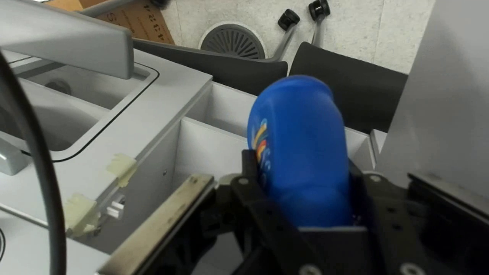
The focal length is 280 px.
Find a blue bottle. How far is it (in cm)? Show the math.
Position in the image: (296, 127)
Opposite edges: (257, 158), (345, 147)
Size in pixels = √((345 - 257)² + (158 - 147)²) = 89 px
Physical size ≈ 4.6 cm
Depth = focal length · physical size / size in pixels = 280 · 4.6 / 89 = 14.5 cm
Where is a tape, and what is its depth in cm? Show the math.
Position in the image: (123, 166)
Opposite edges: (111, 162), (131, 176)
Size in pixels = √((131 - 111)² + (176 - 162)²) = 24 px
Physical size ≈ 2.1 cm
Depth = focal length · physical size / size in pixels = 280 · 2.1 / 24 = 24.5 cm
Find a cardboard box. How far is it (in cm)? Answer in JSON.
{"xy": [138, 15], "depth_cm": 81.3}
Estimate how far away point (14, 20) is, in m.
0.294
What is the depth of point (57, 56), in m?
0.297
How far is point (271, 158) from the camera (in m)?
0.140
